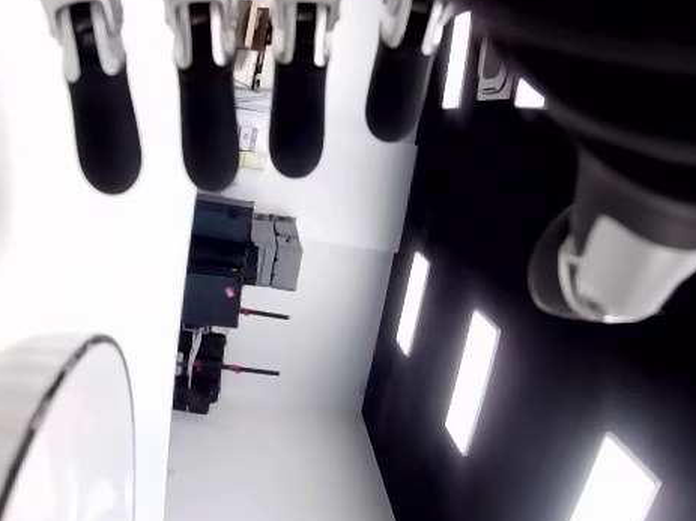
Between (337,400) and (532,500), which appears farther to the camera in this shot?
(337,400)

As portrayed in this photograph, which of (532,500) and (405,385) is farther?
(405,385)

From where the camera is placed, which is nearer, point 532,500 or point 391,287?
point 532,500

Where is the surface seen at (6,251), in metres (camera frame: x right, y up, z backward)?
(-0.080, 0.002, -0.132)

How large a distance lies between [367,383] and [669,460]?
306.6cm

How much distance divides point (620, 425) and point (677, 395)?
35.1 centimetres

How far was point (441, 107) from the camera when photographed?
4.596 metres

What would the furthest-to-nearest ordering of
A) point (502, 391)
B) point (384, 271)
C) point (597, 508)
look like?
point (384, 271)
point (502, 391)
point (597, 508)

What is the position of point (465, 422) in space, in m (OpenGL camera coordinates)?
(0.750, -1.022, -3.824)

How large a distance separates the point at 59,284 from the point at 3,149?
0.073 metres

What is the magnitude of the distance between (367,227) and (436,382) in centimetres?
129.9

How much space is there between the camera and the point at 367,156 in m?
4.601

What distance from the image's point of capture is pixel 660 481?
2.297 m

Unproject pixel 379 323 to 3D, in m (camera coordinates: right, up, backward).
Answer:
(0.257, -0.507, -5.055)

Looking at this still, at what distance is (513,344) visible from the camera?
3.537 meters

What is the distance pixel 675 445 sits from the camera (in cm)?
243.5

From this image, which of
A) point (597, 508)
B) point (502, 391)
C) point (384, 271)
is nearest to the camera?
point (597, 508)

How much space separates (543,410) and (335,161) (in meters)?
2.334

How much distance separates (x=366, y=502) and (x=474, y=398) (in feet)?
4.062

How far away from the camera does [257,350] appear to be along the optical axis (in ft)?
15.847

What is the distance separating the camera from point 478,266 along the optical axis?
12.960 ft

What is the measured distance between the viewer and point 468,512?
12.021 ft

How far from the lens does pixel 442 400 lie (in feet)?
13.578
